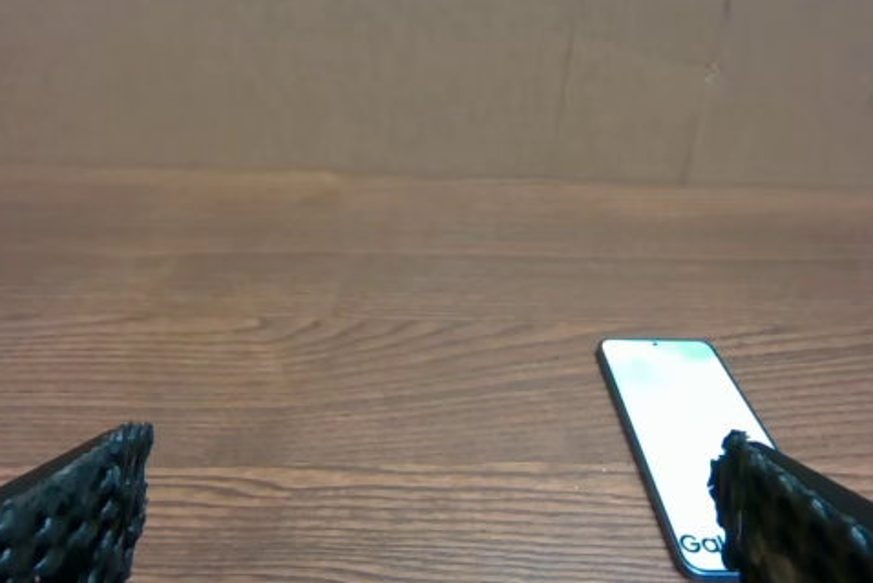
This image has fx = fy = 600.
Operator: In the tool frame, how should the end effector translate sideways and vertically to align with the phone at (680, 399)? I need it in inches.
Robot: Right by 5.3 in, down by 5.9 in.
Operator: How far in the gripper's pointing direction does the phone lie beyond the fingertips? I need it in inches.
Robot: 7.8 in.
